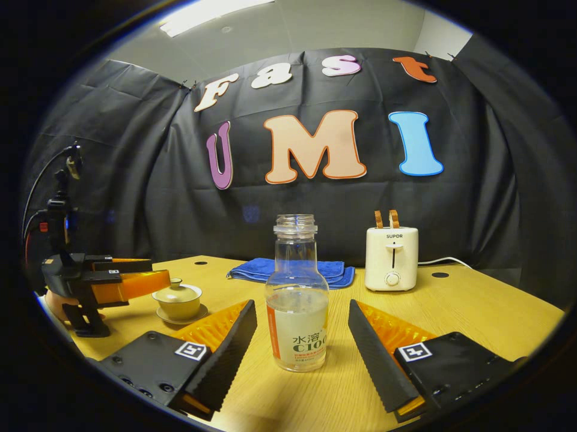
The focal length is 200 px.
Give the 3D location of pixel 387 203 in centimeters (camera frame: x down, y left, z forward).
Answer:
(-5.0, -32.0, 56.3)

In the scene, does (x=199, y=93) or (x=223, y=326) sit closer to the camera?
(x=223, y=326)

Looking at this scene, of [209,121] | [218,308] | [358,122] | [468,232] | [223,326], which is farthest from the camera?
[209,121]

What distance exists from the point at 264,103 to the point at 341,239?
2.522 feet

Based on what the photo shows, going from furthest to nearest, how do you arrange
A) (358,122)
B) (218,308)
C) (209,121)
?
(209,121)
(358,122)
(218,308)

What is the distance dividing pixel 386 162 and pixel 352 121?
0.22 meters

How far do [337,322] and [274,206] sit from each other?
0.54 meters

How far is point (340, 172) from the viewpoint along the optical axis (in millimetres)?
623

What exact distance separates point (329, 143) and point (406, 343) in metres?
0.69

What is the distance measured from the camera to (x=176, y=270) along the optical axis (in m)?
0.59

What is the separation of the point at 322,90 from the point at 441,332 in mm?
952

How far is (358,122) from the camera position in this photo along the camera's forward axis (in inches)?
23.44

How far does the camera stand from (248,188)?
2.530 ft

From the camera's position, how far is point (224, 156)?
2.627ft

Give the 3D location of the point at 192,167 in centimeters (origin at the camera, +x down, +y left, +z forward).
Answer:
(-29.3, 52.2, 90.7)

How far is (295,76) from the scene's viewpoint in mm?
704

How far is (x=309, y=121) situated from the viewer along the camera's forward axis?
0.67 m

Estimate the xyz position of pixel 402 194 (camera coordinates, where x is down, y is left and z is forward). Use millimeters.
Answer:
(-82, -368, 542)

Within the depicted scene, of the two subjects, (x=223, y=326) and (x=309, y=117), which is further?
(x=309, y=117)

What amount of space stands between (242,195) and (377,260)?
1.961 feet

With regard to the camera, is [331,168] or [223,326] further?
[331,168]

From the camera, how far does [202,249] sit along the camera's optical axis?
2.902ft

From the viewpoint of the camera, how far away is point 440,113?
0.45 meters
